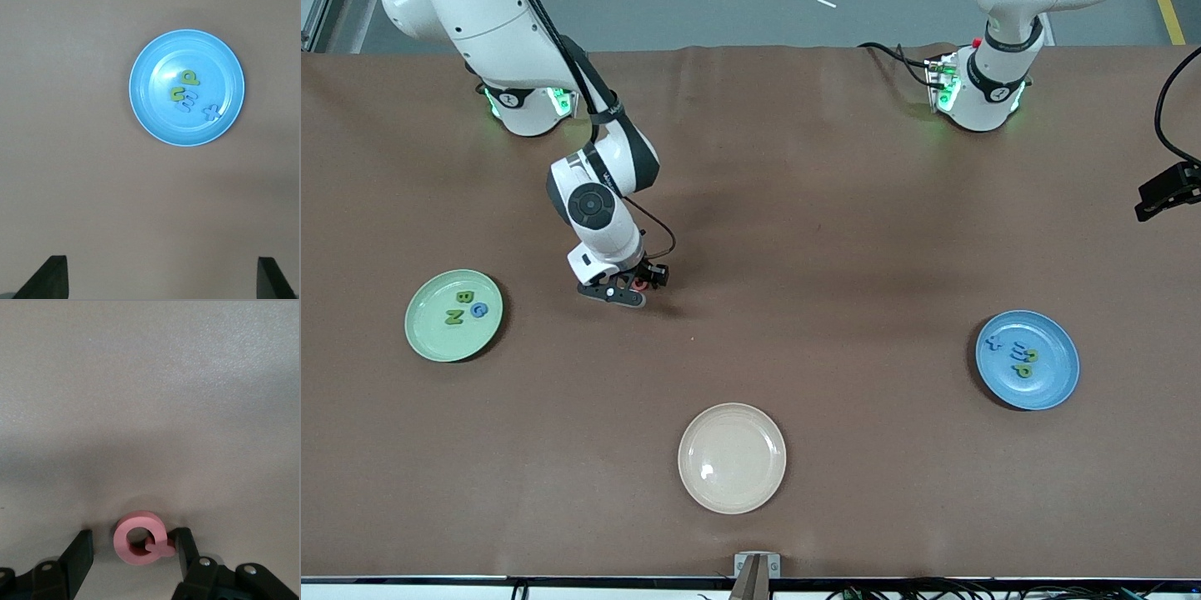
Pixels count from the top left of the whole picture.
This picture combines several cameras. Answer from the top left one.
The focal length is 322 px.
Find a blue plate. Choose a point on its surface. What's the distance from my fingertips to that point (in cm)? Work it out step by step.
Where the fingertips would meet: pixel (162, 274), depth ≈ 16.4 cm
Blue plate: pixel (155, 113), depth ≈ 58.1 cm
Ahead = object depth − fingertip depth = 58.1 − 16.4 = 41.7 cm
Right of the fingertips ≈ -3.9 cm
Down from the fingertips ≈ -13.5 cm
Straight-line distance = √(ahead² + right² + down²) = √(41.7² + (-3.9)² + (-13.5)²) = 44.0 cm
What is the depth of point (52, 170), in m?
0.619
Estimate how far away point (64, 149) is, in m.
0.610
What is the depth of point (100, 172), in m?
0.617
